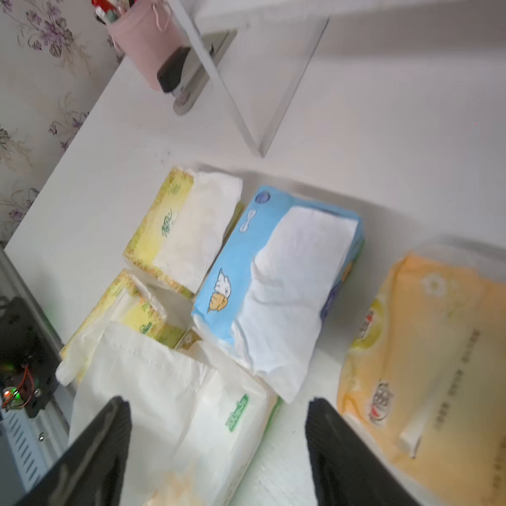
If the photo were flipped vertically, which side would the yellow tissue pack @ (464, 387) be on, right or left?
Right.
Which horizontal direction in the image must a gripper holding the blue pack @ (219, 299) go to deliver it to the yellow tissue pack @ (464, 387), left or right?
Right.
